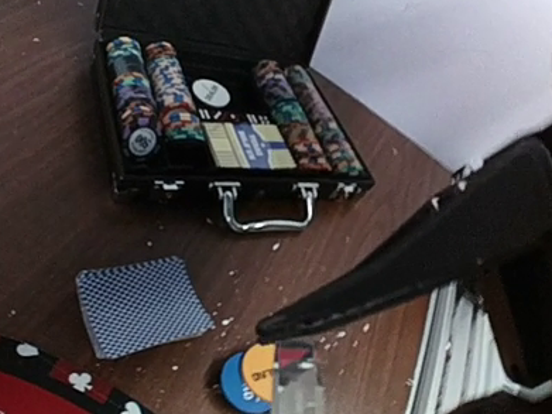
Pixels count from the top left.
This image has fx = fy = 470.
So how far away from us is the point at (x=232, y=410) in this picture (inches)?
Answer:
12.9
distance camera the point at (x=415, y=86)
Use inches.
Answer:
28.4
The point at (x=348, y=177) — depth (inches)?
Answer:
20.3
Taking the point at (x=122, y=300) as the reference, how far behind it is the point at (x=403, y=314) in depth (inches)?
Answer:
6.2
